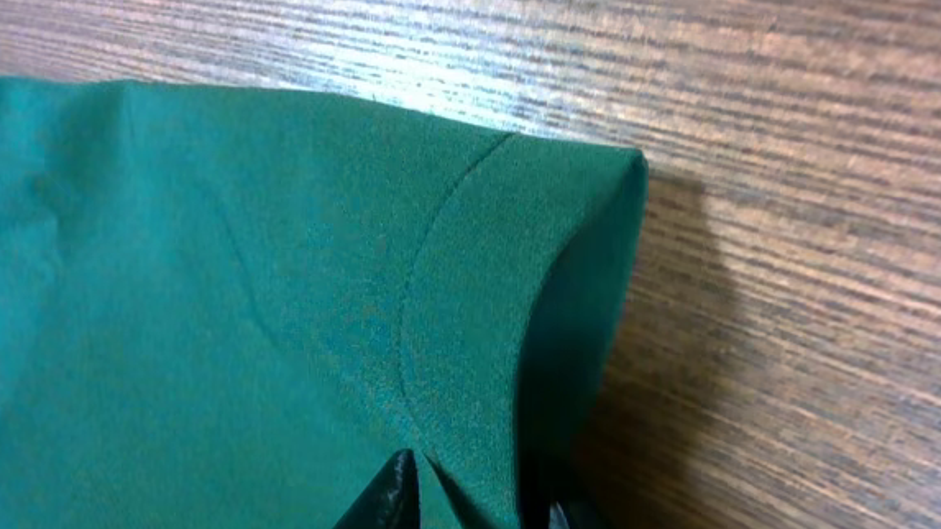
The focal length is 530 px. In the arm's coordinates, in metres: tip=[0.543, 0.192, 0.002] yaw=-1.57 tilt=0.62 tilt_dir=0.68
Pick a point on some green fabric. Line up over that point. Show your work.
Green fabric: pixel (284, 271)
Spot straight below the gripper: (484, 476)
Offset right in the image ≈ -0.055 m
Offset up in the image ≈ 0.038 m
Image right, in the arm's axes = (cos(yaw), sin(yaw)) = (cos(-1.57), sin(-1.57)) = (0.001, -1.000)
Image up, in the arm's axes = (-sin(yaw), cos(yaw)) = (1.000, 0.001)
Move = offset right × image right + offset up × image up = -0.055 × (0.001, -1.000) + 0.038 × (1.000, 0.001) = (0.038, 0.055) m
Goal = tip + move = (0.543, 0.192) + (0.038, 0.055) = (0.581, 0.247) m
Distance to move = √(0.038² + 0.055²) = 0.067 m
Lined up before moving (within 0.02 m)? 0.067 ≥ 0.02, so no
